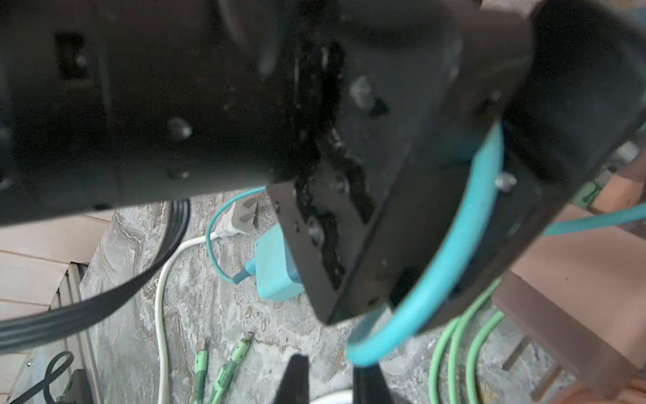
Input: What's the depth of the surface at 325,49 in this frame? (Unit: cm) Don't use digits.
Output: Six centimetres
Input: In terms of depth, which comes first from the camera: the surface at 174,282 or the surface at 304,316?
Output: The surface at 304,316
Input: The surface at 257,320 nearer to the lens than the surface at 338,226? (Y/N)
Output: N
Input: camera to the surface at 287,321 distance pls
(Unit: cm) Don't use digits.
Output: Twenty-six centimetres
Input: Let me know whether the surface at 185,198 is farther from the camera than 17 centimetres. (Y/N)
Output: N
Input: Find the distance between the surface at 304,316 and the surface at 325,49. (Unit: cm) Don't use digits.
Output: Twenty-one centimetres
